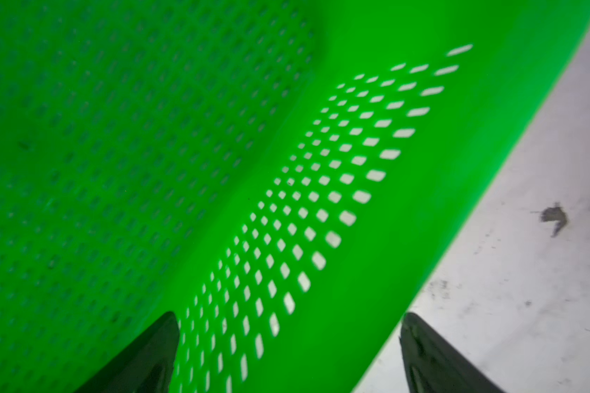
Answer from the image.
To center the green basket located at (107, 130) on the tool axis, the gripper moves 0.092 m left and 0.060 m up.
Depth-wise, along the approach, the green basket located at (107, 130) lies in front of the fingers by 0.061 m.
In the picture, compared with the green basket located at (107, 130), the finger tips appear lower.
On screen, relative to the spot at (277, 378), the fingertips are higher.
